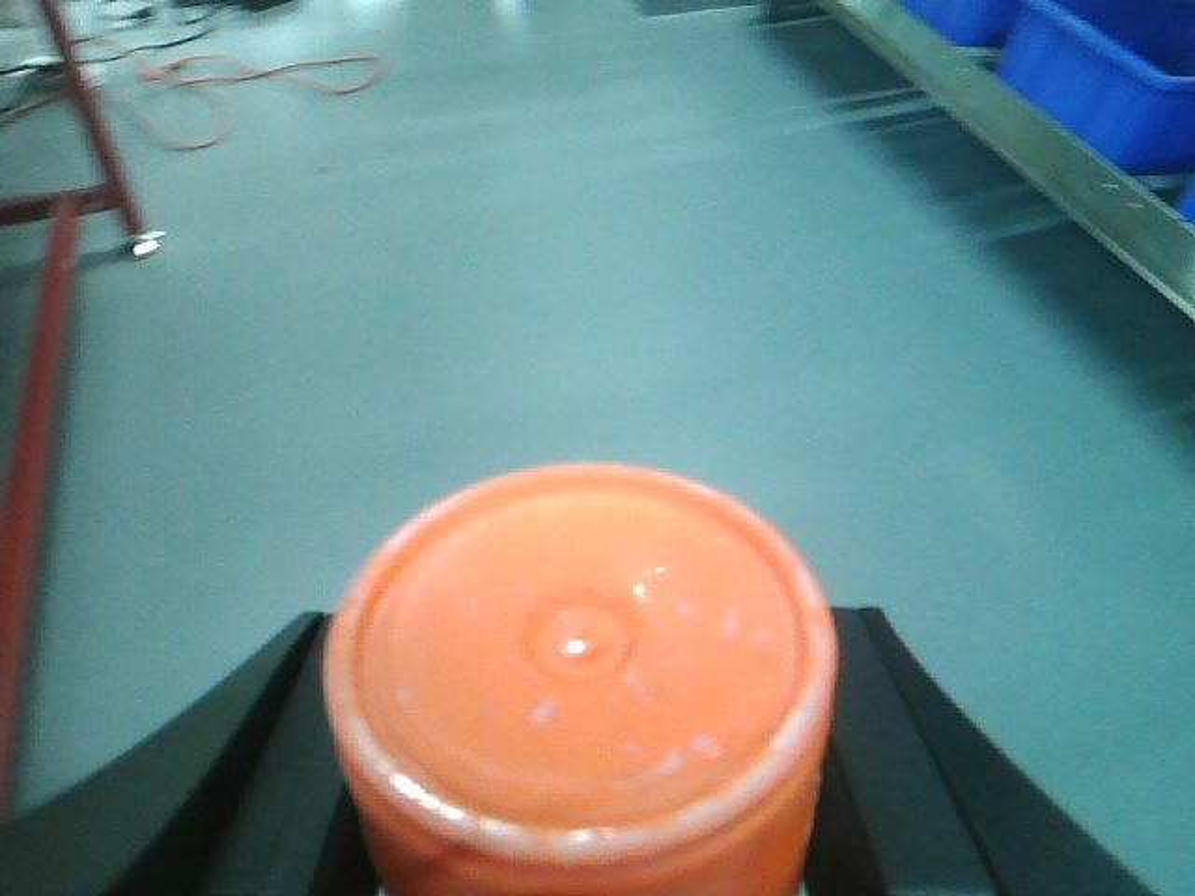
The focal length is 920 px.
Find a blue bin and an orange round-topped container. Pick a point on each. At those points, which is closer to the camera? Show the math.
Blue bin: pixel (1106, 66), depth ≈ 148.0 cm
Orange round-topped container: pixel (583, 661), depth ≈ 10.0 cm
Compare the depths: 10.0 < 148.0
Closer to the camera: orange round-topped container
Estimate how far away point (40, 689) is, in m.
1.194
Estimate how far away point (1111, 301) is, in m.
1.812
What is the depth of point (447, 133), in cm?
208.5
